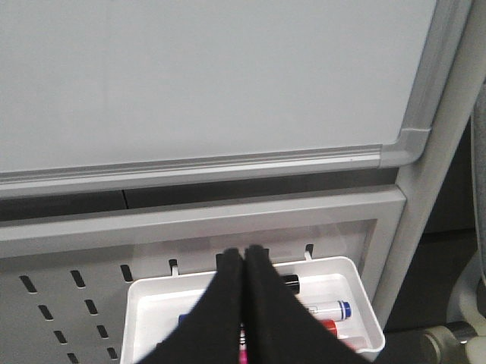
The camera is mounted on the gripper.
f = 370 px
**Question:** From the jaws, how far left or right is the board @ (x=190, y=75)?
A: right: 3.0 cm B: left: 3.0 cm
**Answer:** B

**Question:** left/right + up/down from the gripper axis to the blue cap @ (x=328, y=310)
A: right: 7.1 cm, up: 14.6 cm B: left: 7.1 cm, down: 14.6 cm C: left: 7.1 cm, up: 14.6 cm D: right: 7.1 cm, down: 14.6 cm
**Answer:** D

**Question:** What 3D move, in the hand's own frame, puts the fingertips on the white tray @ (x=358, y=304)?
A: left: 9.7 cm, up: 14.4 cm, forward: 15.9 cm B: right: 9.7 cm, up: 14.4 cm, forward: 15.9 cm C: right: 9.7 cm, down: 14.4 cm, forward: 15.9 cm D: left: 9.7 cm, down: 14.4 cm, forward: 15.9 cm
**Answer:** C

